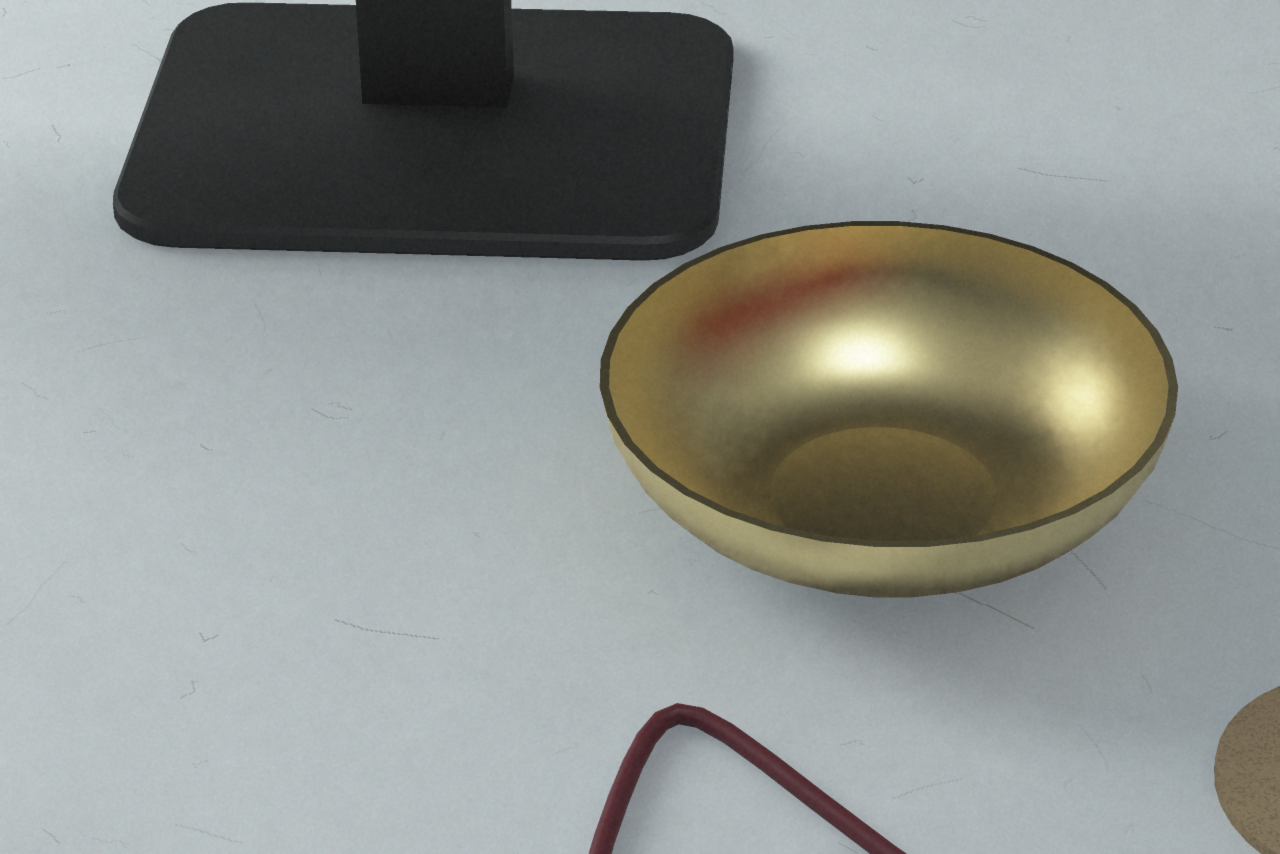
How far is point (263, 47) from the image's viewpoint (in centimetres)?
134.5

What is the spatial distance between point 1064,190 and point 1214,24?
14.4 cm

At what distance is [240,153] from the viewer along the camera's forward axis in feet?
4.198

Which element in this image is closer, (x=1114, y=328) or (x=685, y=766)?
(x=685, y=766)

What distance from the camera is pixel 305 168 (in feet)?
4.168

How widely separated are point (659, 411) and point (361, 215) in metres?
0.177

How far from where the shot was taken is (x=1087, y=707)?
103.2 centimetres

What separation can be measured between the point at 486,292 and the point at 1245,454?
271 mm

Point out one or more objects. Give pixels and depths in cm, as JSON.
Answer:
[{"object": "bowl", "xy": [887, 404], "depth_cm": 115.2}]

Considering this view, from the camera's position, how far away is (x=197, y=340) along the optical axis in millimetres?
1197

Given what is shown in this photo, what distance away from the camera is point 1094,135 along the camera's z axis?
4.278 feet

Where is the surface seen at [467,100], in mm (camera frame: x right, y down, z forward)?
(-65, -123, 1305)

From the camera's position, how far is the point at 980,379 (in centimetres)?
115.1

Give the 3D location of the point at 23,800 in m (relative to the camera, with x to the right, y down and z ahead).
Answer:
(-0.178, 0.108, 1.002)

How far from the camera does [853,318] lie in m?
1.163

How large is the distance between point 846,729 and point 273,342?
0.279m

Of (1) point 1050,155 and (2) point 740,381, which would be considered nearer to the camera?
(2) point 740,381

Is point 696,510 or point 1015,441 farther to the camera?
point 1015,441
